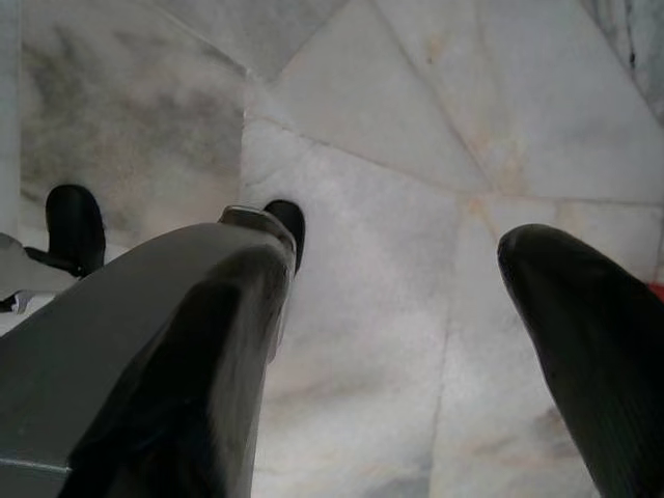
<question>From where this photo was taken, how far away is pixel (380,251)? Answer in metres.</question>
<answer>Maybe 0.63 m.</answer>
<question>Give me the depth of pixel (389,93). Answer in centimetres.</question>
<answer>I'd estimate 60 cm.</answer>
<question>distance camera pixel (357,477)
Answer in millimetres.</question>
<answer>Roughly 676 mm.</answer>
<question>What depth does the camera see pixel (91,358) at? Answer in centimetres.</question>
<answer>9 cm.</answer>
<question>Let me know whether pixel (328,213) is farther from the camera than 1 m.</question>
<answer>no</answer>
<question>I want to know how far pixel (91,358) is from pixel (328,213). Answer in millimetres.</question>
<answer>About 532 mm apart.</answer>
